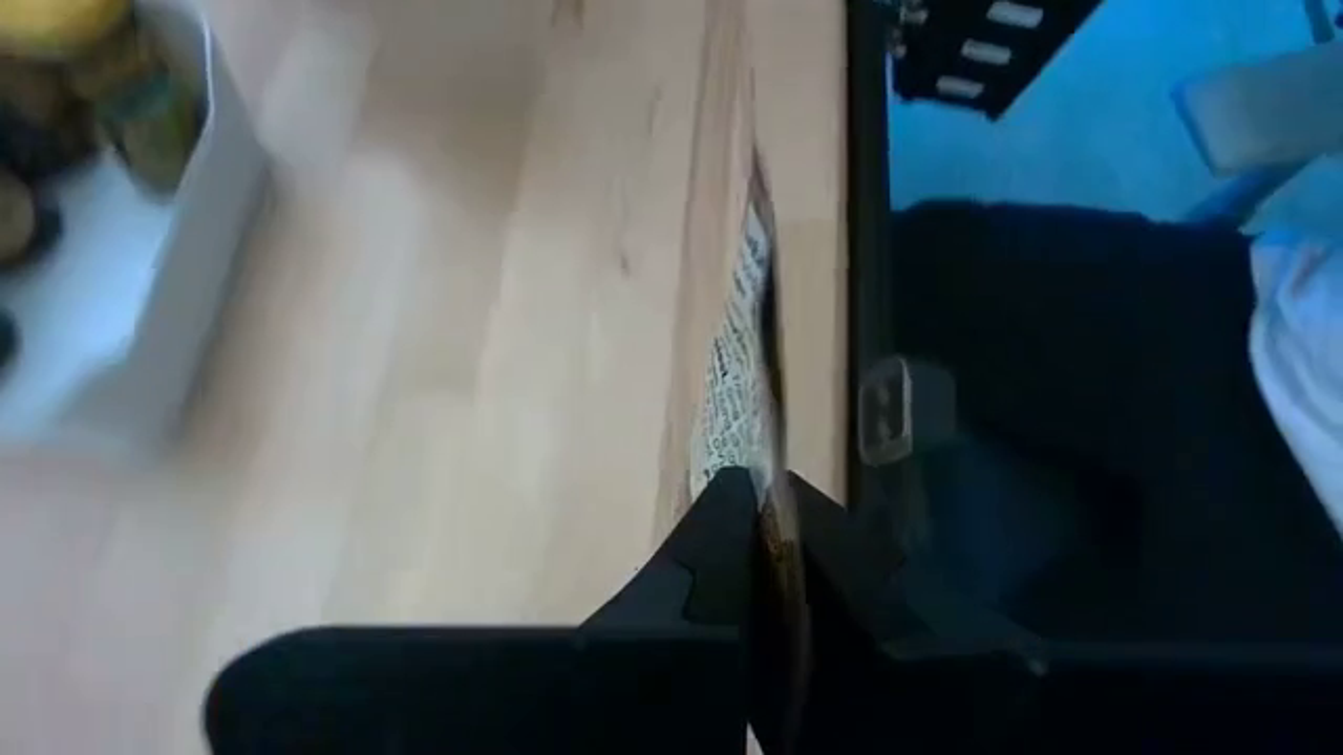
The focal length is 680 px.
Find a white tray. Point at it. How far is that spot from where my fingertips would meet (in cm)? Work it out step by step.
Where the fingertips would meet: pixel (740, 502), depth ≈ 11.0 cm
White tray: pixel (114, 305), depth ≈ 31.6 cm
Forward = object depth - fingertip depth = 31.6 - 11.0 = 20.6 cm
Right of the fingertips ≈ -27.5 cm
Down from the fingertips ≈ -5.6 cm
Total distance = sqrt(forward^2 + right^2 + down^2) = sqrt(20.6^2 + (-27.5)^2 + (-5.6)^2) = 34.8 cm
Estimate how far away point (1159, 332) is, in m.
0.509
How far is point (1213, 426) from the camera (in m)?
0.487
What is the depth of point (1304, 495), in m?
0.480
